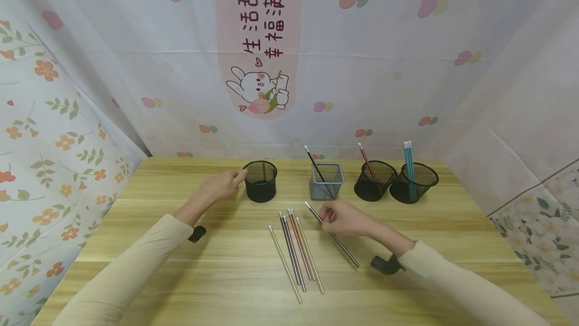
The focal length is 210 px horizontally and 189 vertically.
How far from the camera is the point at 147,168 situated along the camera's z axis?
2.135 ft

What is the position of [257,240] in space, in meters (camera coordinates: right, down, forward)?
(-0.068, 0.203, 0.508)

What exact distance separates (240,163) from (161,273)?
36.9 cm

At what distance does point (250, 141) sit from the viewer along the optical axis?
0.643 m

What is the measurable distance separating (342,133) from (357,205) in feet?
0.761

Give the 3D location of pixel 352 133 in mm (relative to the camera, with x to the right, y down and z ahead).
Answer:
(196, -98, 624)

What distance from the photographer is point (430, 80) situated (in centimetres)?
50.0

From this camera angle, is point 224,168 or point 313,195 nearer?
point 313,195

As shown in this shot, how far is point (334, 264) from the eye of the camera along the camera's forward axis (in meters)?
0.468

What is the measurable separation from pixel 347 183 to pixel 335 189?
53mm

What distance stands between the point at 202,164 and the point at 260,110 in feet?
0.911

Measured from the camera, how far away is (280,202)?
585 millimetres

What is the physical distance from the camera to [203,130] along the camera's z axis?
600 millimetres

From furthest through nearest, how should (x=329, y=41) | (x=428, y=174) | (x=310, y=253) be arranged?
1. (x=428, y=174)
2. (x=310, y=253)
3. (x=329, y=41)

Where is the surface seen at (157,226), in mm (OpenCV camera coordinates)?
(-222, 119, 366)

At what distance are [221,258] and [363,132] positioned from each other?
522 millimetres

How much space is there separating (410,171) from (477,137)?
24.7cm

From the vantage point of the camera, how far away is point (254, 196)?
23.34 inches

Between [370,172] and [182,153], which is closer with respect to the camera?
[370,172]

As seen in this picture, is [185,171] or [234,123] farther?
[185,171]

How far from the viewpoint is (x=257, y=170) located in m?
0.586

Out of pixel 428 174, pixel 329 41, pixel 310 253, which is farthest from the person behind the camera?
pixel 428 174

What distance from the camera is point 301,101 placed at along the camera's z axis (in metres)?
0.539
